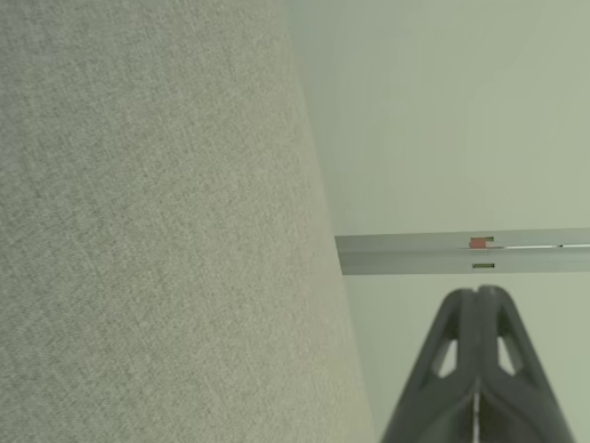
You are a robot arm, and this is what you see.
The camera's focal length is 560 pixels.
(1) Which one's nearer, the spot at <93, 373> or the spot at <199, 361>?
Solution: The spot at <93, 373>.
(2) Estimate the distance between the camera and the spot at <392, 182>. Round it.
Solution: About 80 cm.
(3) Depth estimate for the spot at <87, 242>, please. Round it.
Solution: About 23 cm.
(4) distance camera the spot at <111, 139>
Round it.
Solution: About 24 cm.
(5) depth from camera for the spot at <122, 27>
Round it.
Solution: About 25 cm.
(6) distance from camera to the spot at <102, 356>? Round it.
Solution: About 23 cm.
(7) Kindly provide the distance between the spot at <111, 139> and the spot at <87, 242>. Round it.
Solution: About 4 cm.
